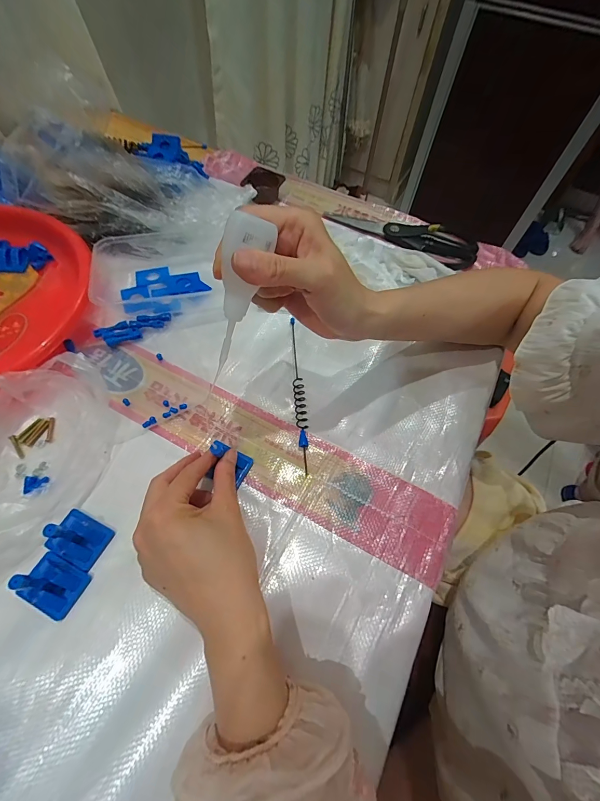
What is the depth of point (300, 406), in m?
0.356
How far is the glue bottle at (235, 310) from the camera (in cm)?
23.2
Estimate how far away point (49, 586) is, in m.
0.234
